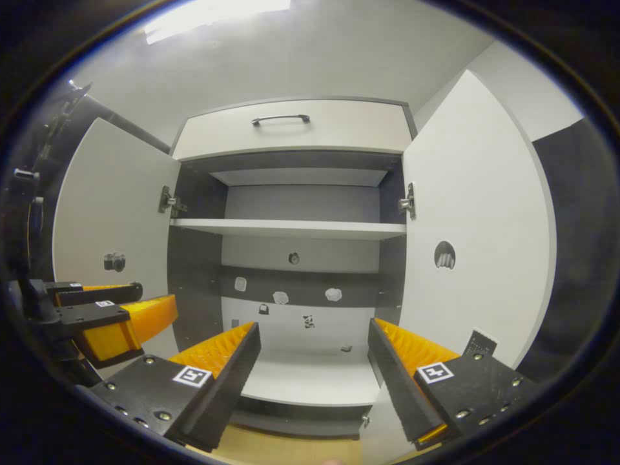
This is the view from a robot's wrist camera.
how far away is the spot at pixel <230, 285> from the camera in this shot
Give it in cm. It's roughly 59.7 centimeters from the lens.
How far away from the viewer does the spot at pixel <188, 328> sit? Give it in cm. The spot at pixel <188, 328> sits about 40.4 centimeters away.
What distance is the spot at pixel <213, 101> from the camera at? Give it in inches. About 55.5 inches.
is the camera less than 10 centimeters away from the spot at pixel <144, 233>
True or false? False.
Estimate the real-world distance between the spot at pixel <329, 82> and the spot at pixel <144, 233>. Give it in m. Estimated: 1.954 meters.
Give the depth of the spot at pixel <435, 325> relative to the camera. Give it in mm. Close to 206 millimeters.
